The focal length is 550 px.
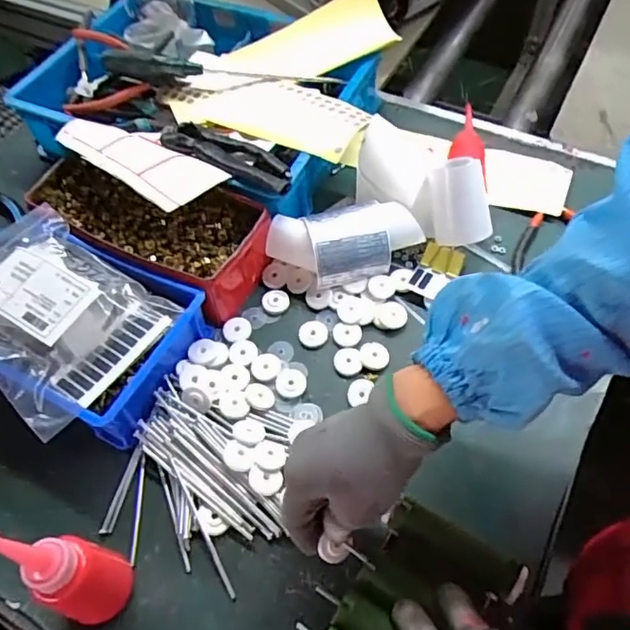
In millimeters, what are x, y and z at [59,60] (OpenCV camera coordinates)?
(-317, -315, 683)

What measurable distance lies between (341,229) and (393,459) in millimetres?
272

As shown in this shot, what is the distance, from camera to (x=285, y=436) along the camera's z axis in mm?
477

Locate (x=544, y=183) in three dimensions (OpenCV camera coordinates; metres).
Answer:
(0.264, -0.151, 0.635)

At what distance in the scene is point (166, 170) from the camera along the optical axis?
54.7 centimetres

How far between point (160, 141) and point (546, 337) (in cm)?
46.0

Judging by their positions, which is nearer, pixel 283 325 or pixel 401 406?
pixel 401 406

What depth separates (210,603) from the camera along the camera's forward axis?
41.0cm

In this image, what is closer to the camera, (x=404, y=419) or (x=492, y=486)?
(x=404, y=419)

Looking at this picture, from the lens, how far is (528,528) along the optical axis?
468 mm

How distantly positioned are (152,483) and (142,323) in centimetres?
13.7

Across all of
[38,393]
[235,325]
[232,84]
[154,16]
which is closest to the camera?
[38,393]

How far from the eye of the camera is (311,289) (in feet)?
1.834

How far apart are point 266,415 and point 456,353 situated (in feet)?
0.696

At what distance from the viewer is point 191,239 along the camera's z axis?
0.570 meters

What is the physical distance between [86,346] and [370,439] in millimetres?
267

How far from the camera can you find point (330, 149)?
0.558 metres

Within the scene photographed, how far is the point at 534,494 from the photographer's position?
0.469 m

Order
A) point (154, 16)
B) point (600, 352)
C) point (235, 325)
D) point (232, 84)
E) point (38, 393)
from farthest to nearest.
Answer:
point (154, 16) > point (232, 84) > point (235, 325) > point (38, 393) > point (600, 352)

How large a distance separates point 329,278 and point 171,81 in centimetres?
31.8

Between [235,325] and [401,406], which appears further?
[235,325]

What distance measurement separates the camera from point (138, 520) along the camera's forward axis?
447mm

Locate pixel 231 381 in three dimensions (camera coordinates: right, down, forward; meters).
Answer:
(-0.076, 0.060, 0.504)
